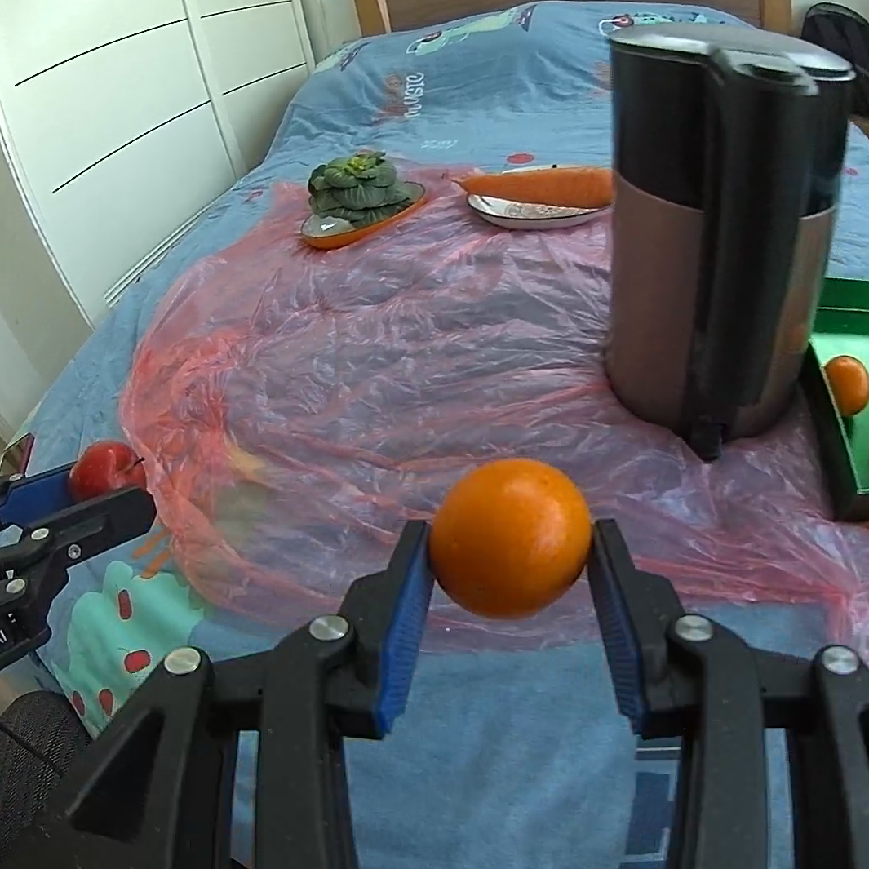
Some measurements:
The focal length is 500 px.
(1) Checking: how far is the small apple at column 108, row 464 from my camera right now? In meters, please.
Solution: The camera is 0.138 m from the small apple at column 108, row 464.
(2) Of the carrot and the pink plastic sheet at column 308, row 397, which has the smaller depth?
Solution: The pink plastic sheet is nearer.
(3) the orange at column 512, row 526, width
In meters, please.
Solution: 0.034 m, roughly.
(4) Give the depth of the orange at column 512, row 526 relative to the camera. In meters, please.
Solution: I'd say 0.102 m.
